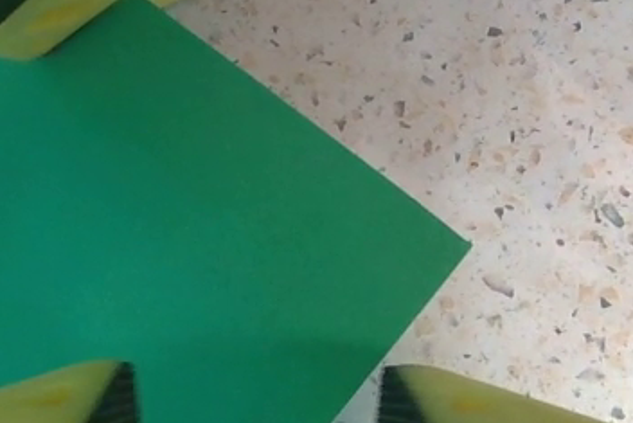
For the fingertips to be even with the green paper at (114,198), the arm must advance 28 millimeters.
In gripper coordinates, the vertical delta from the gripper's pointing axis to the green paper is 13 millimeters up.
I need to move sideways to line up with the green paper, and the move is 23 millimeters left.
